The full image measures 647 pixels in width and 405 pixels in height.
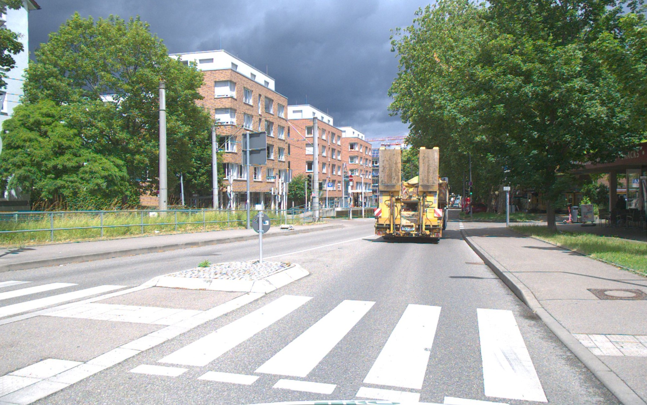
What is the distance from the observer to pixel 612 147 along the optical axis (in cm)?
2162

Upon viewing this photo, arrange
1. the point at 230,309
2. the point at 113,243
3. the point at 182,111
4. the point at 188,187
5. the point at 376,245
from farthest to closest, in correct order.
1. the point at 188,187
2. the point at 182,111
3. the point at 376,245
4. the point at 113,243
5. the point at 230,309

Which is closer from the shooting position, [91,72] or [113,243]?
[113,243]

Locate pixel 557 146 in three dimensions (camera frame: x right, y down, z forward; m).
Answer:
(9.56, -2.07, 22.73)

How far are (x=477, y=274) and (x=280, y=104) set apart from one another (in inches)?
2485

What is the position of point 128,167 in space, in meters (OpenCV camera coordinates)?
(-13.25, -1.99, 36.02)

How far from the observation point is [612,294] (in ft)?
28.0

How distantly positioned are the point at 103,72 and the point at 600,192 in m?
34.6

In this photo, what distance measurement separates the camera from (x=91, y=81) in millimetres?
40388

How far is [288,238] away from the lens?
73.8 feet

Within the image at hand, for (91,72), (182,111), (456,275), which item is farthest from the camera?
(182,111)

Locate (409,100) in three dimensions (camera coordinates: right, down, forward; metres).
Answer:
(7.53, -8.70, 50.53)

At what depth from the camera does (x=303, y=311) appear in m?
7.77

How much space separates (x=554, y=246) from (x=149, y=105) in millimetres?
28362

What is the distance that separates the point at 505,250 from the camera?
15.9m

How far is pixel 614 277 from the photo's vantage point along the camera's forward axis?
10.0 meters

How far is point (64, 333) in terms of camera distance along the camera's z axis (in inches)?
245

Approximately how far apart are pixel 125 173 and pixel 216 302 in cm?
2966

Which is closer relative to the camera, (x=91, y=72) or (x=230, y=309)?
(x=230, y=309)

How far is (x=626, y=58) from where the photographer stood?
13.9 meters

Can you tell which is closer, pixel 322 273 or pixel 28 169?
pixel 322 273

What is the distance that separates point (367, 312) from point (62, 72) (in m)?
34.9

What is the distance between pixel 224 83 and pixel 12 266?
159 ft
